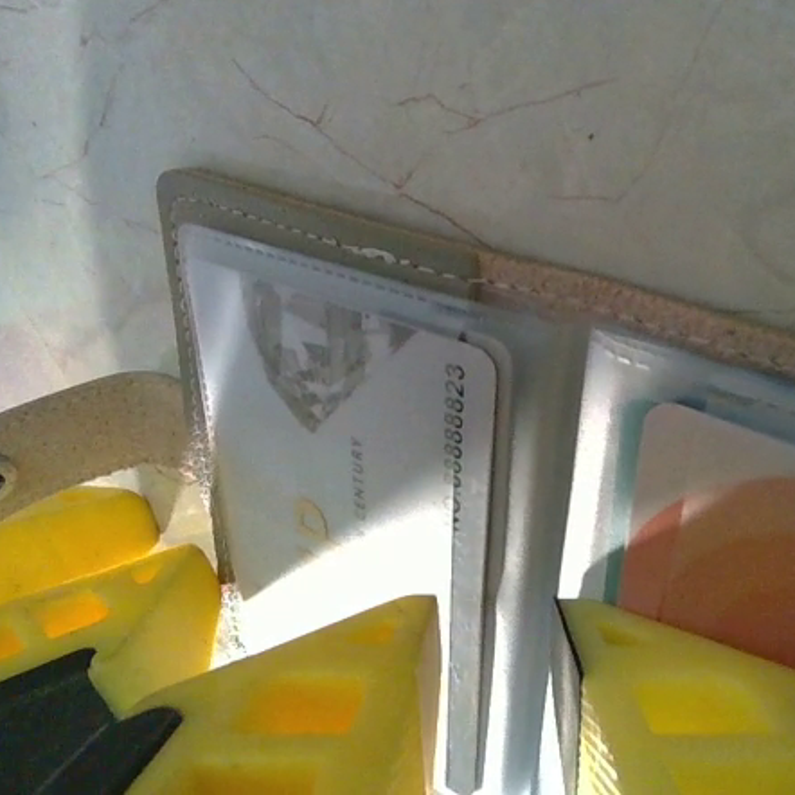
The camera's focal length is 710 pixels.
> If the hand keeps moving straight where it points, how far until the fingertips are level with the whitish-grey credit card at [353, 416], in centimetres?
2.2 centimetres.
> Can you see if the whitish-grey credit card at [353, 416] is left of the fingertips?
Yes.
